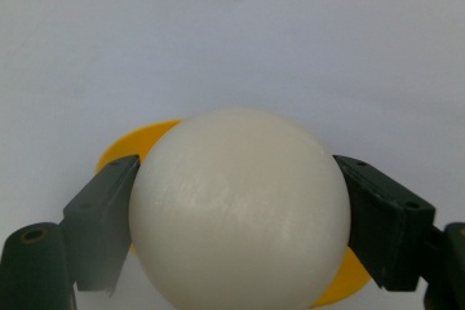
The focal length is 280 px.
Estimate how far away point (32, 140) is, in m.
0.217
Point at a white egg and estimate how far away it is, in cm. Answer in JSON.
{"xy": [239, 209], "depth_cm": 6.9}
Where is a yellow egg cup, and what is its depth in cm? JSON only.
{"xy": [137, 142], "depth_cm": 14.4}
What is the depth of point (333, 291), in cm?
9.5
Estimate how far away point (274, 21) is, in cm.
24.4
